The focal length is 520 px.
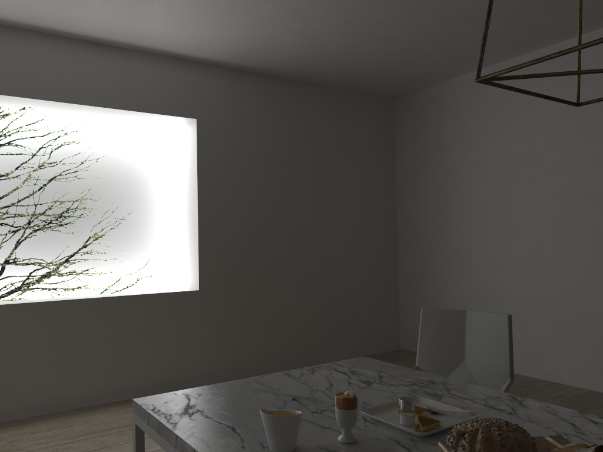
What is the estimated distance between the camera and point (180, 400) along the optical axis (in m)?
1.47

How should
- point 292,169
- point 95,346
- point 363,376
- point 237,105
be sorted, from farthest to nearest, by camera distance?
point 292,169
point 237,105
point 95,346
point 363,376

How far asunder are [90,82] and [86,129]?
470 mm

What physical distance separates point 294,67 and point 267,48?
0.45 metres

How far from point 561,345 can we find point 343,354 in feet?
5.67

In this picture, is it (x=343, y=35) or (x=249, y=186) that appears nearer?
(x=343, y=35)

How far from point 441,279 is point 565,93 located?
175 cm

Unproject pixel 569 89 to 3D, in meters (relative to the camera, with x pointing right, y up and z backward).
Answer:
(1.84, 0.94, -3.58)

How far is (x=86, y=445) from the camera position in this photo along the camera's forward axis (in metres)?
2.69

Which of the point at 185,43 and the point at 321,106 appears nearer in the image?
the point at 185,43

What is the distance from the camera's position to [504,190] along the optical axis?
3997mm

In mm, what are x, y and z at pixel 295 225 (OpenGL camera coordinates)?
(-46, 7, -4305)

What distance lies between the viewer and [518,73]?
390cm

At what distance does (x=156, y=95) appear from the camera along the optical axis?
369 cm

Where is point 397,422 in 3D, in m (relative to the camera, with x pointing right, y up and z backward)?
(0.23, -0.47, -1.24)

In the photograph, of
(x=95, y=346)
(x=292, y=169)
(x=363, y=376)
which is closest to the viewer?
(x=363, y=376)

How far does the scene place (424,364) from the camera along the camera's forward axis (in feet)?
6.88

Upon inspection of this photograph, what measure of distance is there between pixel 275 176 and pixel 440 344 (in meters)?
2.43

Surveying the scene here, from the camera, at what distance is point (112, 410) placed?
10.7 feet

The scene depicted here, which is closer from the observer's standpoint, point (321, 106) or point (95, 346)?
point (95, 346)

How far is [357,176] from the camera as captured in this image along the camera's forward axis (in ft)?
15.4

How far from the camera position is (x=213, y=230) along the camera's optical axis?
12.8ft

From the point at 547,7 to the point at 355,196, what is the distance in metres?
2.13
